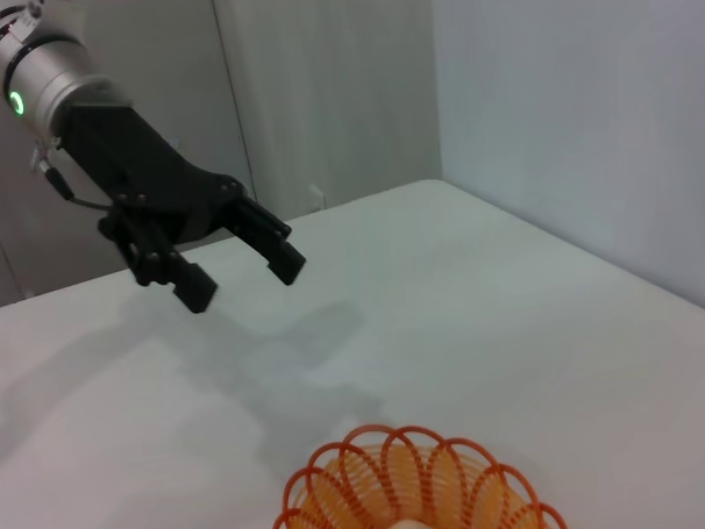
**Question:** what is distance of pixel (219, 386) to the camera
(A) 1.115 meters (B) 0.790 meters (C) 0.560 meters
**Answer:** (C) 0.560 meters

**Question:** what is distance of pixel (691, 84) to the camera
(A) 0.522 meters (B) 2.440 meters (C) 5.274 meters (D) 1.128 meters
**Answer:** (A) 0.522 meters

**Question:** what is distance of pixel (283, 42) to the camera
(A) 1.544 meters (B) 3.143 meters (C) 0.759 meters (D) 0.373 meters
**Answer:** (A) 1.544 meters

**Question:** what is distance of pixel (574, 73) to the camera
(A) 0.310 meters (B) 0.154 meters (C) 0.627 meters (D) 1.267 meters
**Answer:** (C) 0.627 meters

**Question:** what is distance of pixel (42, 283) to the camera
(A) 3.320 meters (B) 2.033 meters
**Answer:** (B) 2.033 meters

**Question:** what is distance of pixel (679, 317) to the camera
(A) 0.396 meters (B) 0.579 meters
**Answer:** (B) 0.579 meters

